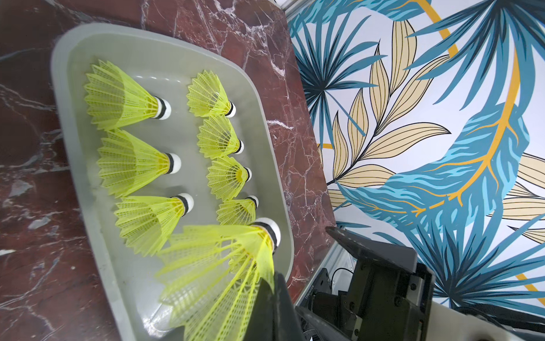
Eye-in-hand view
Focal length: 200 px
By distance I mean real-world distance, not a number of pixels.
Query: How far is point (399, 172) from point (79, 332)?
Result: ~70.2 centimetres.
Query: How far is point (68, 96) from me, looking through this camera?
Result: ~15.6 centimetres.
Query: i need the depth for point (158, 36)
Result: ~22.1 centimetres.
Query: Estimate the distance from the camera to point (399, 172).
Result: ~58.5 centimetres.
